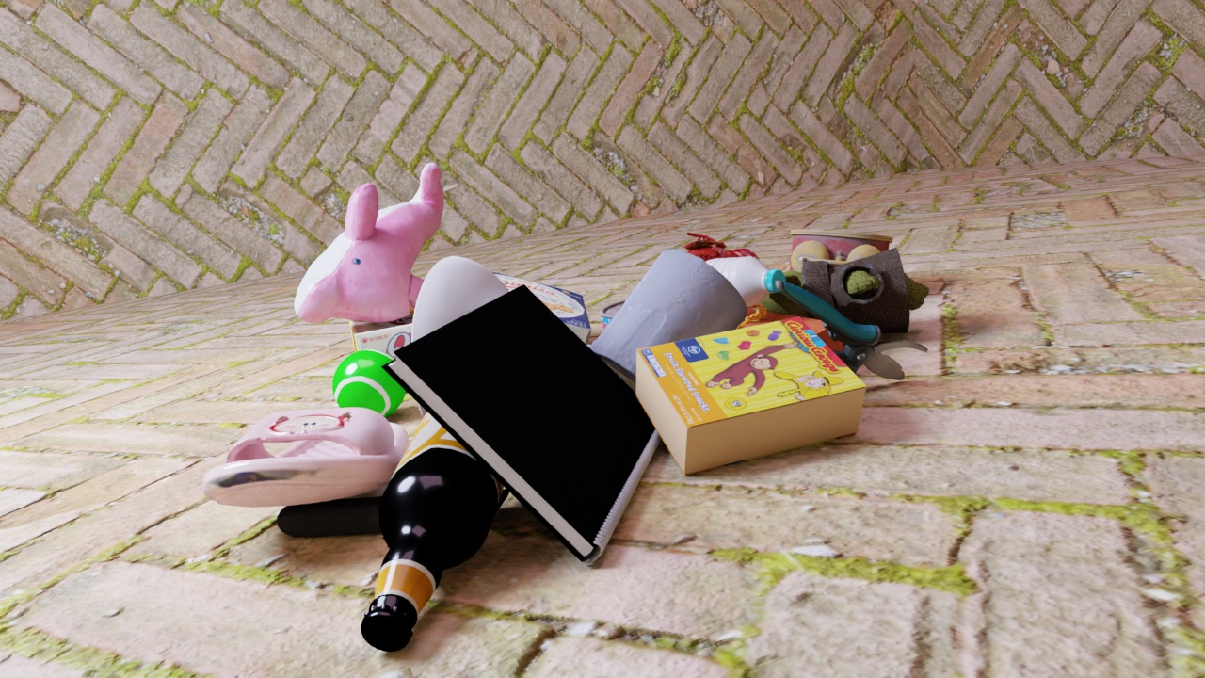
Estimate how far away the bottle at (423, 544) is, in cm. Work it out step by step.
Endpoints: (466, 450), (367, 642)
Actual span ≈ 11.6 cm
Span in pixels = sqrt((466 - 367)^2 + (642 - 450)^2) = 216 px
Focal length ≈ 860 px
Distance from the camera = focal length * actual span / span in pixels = 860 * 11.6 / 216 = 46.2 cm
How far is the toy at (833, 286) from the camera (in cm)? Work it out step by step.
Endpoints: (785, 272), (923, 301)
Actual span ≈ 13.6 cm
Span in pixels = sqrt((923 - 785)^2 + (301 - 272)^2) = 141 px
Distance from the camera = focal length * actual span / span in pixels = 860 * 13.6 / 141 = 83.0 cm
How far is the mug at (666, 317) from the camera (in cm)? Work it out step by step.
Endpoints: (715, 269), (627, 382)
Actual span ≈ 11.5 cm
Span in pixels = sqrt((715 - 627)^2 + (382 - 269)^2) = 143 px
Distance from the camera = focal length * actual span / span in pixels = 860 * 11.5 / 143 = 69.2 cm
